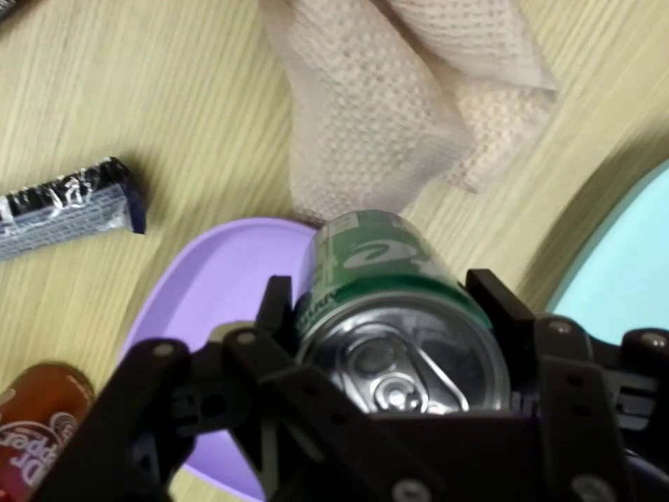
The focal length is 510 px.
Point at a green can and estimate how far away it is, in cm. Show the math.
Pixel: (393, 326)
Opposite edges: (296, 311), (482, 311)
Apparent size = 482 - 296 = 186 px
True size ~ 4.9 cm
Distance from the camera = focal length * true size / apparent size = 510 * 4.9 / 186 = 13.4 cm
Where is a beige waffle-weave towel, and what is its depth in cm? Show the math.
Pixel: (424, 84)
Opposite edges: (293, 109), (554, 81)
Apparent size = sqrt((554 - 293)**2 + (109 - 81)**2) = 262 px
True size ~ 11.2 cm
Distance from the camera = focal length * true size / apparent size = 510 * 11.2 / 262 = 21.8 cm
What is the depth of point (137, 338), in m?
0.30
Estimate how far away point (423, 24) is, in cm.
19.7
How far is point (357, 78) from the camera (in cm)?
19.2
